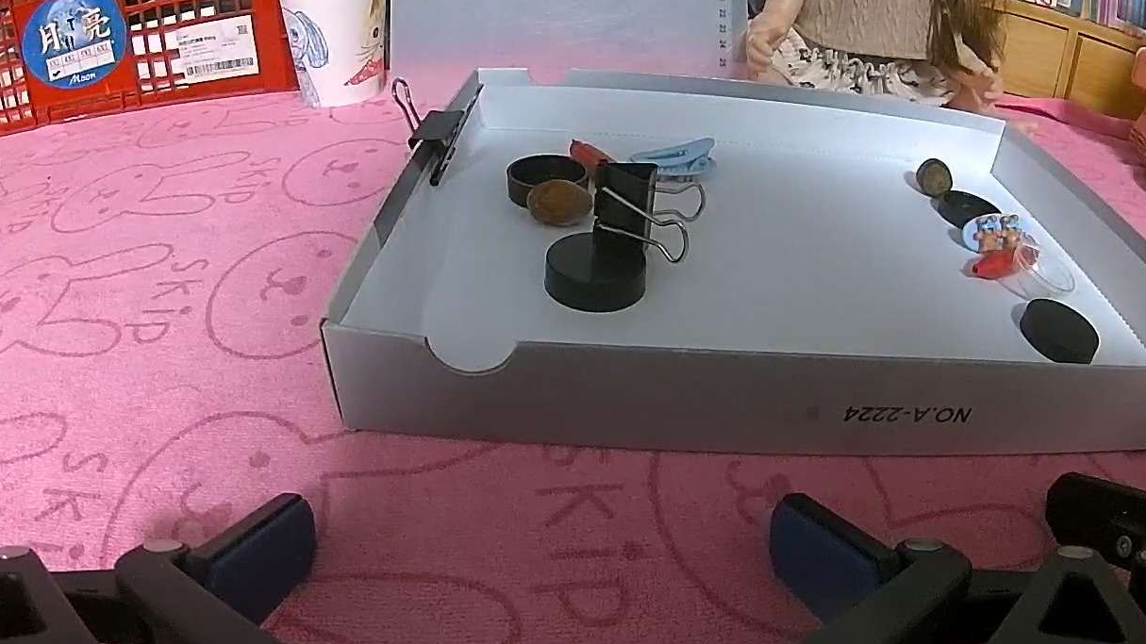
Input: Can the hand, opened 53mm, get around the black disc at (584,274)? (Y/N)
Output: Y.
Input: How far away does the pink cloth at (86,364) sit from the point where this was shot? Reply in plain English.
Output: Estimated at 204mm.
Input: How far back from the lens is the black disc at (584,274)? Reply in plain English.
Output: About 223mm from the camera.
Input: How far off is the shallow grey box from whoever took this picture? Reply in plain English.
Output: Looks like 225mm.
